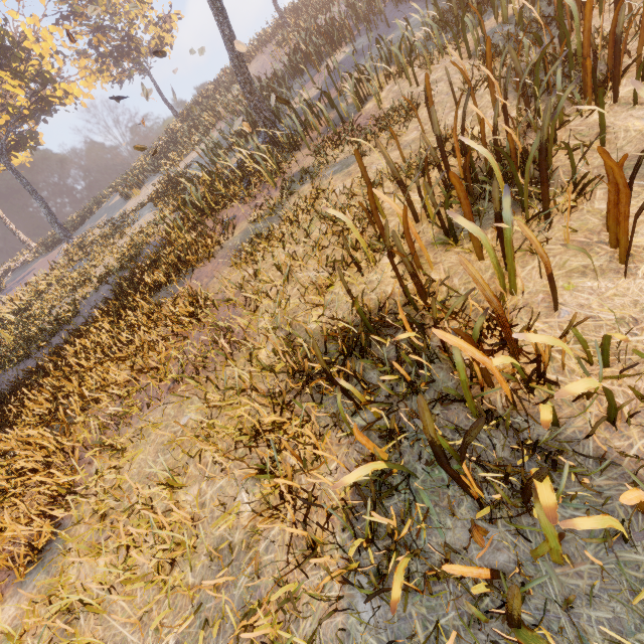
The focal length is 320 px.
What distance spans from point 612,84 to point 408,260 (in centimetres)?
403

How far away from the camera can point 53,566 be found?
405 cm

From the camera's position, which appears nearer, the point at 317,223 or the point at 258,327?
the point at 258,327

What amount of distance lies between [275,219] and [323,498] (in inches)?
240

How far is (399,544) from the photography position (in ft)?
7.11

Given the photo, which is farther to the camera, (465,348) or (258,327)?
(258,327)

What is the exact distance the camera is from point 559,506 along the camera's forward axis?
192 centimetres

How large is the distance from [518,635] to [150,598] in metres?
3.37

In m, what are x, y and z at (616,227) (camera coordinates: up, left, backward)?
(0.75, -2.35, -2.57)

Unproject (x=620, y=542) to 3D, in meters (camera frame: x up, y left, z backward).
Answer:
(-1.17, -1.59, -1.71)

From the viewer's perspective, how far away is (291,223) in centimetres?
659

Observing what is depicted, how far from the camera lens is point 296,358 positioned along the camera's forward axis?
143 inches

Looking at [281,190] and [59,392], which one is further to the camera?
[281,190]

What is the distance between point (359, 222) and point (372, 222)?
456 mm

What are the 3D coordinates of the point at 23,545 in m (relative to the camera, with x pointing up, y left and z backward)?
(-2.93, 3.91, -4.22)

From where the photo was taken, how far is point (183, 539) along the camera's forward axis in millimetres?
3092

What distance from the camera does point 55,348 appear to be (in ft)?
27.0

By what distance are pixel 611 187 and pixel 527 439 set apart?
191 centimetres

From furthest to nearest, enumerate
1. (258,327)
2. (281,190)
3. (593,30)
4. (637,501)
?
(281,190) > (593,30) > (258,327) > (637,501)

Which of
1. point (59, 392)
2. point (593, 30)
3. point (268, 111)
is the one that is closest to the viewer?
point (593, 30)

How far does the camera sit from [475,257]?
3.50 metres

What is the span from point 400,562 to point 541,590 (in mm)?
786

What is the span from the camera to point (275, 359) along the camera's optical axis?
4172 millimetres
